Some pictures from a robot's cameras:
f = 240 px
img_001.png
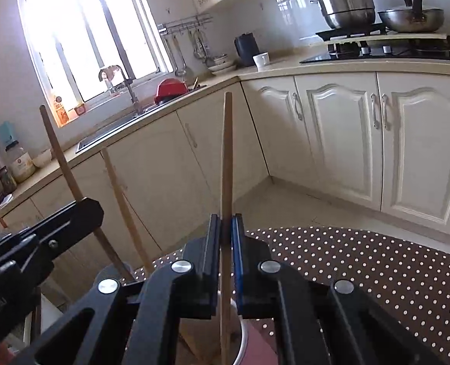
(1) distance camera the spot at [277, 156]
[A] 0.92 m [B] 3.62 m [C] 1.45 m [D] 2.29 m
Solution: [C]
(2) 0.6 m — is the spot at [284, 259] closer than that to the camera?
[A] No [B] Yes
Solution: [B]
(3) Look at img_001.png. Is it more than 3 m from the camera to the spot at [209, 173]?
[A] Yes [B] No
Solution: [B]
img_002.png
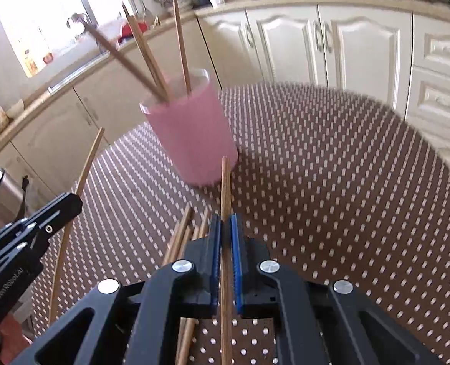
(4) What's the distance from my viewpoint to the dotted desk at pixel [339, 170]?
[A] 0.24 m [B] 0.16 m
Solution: [A]
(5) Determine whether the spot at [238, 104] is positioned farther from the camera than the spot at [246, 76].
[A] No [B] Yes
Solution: [A]
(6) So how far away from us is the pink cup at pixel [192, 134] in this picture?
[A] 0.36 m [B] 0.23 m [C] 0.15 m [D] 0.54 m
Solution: [B]
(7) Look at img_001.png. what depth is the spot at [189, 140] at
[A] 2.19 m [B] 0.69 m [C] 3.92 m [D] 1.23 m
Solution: [D]
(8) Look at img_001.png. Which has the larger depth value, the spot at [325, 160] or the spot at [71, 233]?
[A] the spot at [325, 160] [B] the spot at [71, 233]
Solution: [A]
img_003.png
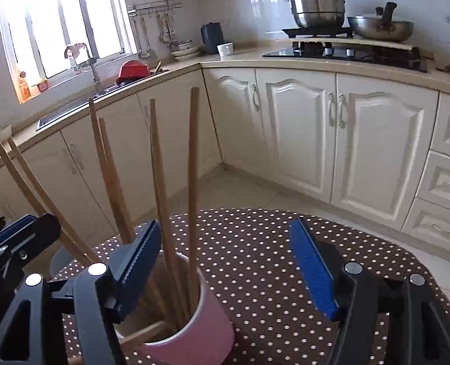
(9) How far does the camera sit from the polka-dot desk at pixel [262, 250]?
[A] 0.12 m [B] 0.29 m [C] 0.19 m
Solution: [B]
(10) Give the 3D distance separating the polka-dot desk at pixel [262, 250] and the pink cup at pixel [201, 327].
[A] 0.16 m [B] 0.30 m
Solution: [A]
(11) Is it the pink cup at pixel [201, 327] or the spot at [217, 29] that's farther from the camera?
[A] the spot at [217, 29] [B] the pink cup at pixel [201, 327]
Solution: [A]
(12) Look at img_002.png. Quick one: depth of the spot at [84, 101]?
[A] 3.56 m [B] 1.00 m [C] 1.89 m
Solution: [B]
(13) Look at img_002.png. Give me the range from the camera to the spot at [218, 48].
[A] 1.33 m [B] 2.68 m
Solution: [A]
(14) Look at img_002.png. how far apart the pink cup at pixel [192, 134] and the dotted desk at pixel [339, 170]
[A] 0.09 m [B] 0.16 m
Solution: [B]
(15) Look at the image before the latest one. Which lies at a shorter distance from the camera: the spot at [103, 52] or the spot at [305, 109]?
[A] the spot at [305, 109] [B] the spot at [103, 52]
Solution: [A]
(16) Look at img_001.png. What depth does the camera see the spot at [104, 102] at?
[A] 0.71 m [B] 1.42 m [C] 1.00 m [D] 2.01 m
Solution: [B]
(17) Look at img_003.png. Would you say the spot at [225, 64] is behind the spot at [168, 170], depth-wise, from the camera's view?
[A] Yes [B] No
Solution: [B]
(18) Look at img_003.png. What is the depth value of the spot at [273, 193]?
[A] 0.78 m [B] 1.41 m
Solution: [B]
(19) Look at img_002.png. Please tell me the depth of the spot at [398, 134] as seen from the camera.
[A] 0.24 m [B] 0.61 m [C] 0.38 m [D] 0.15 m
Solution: [A]
